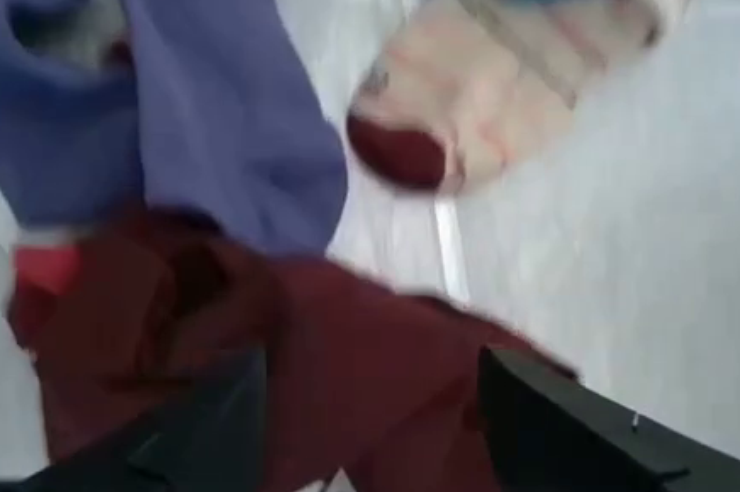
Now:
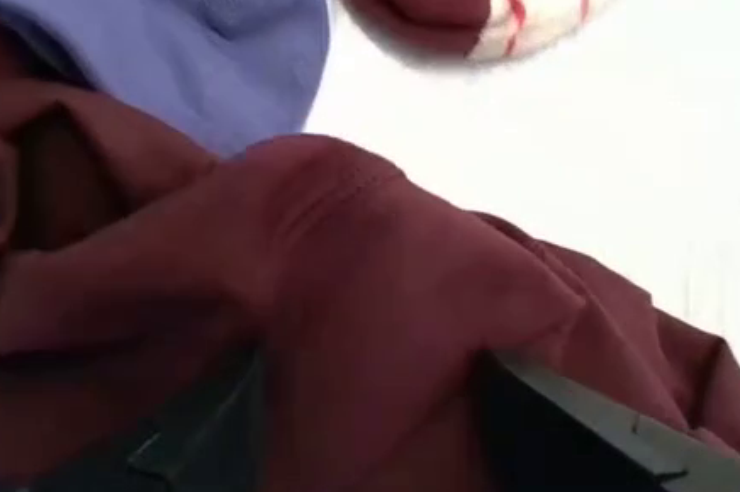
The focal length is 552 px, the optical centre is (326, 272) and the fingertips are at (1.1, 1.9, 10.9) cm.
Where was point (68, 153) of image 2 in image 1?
[201, 264]
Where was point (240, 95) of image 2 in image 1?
[294, 223]
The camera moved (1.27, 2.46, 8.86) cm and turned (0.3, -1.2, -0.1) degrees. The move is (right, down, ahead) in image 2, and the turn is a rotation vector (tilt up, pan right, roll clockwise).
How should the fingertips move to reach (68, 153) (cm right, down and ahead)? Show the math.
In image 1: (201, 264)
Lens distortion: small
Corrected for the turn = (201, 264) rotated by (-0.3, 1.2, 0.1) degrees = (213, 267)
Parallax in x = 213 − 68 = 145 px
Pixels from centre = 213 − 326 = -113 px
Depth = (focal length × move right − pixels from centre × move ahead) / parallax = (552 × 1.27 − (-113) × 8.86) / 145 = (701.04 − (-1001.18)) / 145 = 1702.22 / 145 = 11.7 cm
Right of the camera = (x − centre x) × depth / focal length = (68 − 326) × 11.7 / 552 = -5.5 cm
Down from the camera = (y − centre y) × depth / focal length = (153 − 272) × 11.7 / 552 = -2.5 cm
From the fingertips = (right, down, depth) − fingertips = (-5.5, -2.5, 11.7) − (1.1, 1.9, 10.9) = (-6.6, -4.4, 0.8) cm
Between the fingers? no
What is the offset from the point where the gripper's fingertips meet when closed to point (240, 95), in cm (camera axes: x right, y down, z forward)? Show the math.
In image 1: (294, 223)
Lens distortion: small
Corrected for the turn = (294, 223) rotated by (-0.3, 1.2, 0.1) degrees = (306, 226)
Parallax in y = 226 − 95 = 131 px
Pixels from centre = 226 − 272 = -46 px
Depth = (focal length × move down − pixels from centre × move ahead) / parallax = (552 × 2.46 − (-46) × 8.86) / 131 = (1357.92 − (-407.56)) / 131 = 1765.48 / 131 = 13.5 cm
Right of the camera = (x − centre x) × depth / focal length = (240 − 326) × 13.5 / 552 = -2.1 cm
Down from the camera = (y − centre y) × depth / focal length = (95 − 272) × 13.5 / 552 = -4.3 cm
From the fingertips = (right, down, depth) − fingertips = (-2.1, -4.3, 13.5) − (1.1, 1.9, 10.9) = (-3.2, -6.2, 2.6) cm
Between the fingers? no
